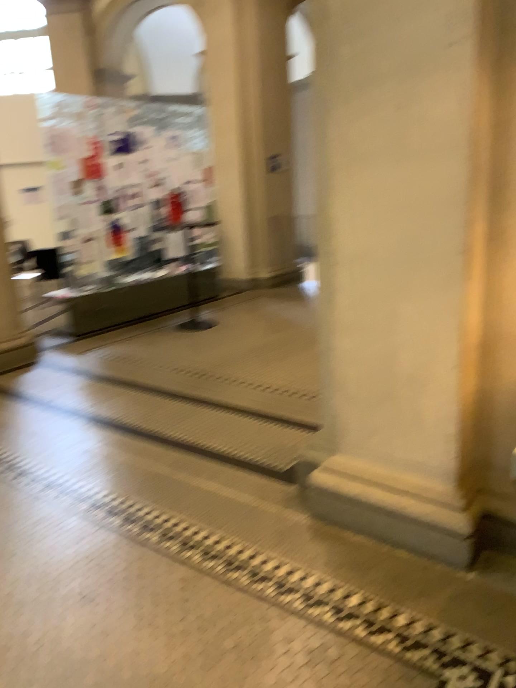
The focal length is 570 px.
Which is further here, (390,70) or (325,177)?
(325,177)

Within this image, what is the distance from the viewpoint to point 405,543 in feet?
7.67

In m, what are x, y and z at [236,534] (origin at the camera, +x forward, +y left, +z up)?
(2.53, 0.10, -0.85)

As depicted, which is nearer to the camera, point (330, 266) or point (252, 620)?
point (252, 620)

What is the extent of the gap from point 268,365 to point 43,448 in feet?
6.59

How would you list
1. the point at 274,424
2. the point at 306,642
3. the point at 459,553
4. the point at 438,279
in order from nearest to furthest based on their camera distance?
the point at 306,642 < the point at 438,279 < the point at 459,553 < the point at 274,424

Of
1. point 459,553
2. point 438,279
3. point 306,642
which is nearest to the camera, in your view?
point 306,642

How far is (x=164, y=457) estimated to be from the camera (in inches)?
130

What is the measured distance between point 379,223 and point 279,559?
54.9 inches

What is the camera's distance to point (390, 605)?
6.80 feet

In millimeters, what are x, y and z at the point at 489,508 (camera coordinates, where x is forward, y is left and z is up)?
(2312, -925, -667)

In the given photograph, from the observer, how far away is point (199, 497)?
9.36 ft

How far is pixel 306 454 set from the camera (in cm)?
307

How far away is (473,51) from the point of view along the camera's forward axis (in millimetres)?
1857

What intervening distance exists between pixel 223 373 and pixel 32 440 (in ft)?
5.34

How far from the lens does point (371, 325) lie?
2285 mm

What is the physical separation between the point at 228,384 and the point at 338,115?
265 cm

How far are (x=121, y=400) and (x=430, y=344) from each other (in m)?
2.70

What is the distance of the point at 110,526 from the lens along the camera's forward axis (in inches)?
104

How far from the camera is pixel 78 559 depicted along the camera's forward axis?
243 centimetres

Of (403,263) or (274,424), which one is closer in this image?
(403,263)

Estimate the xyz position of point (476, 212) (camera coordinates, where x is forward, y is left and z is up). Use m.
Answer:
(2.07, -0.78, 0.47)

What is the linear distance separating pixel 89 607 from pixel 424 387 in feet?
4.96
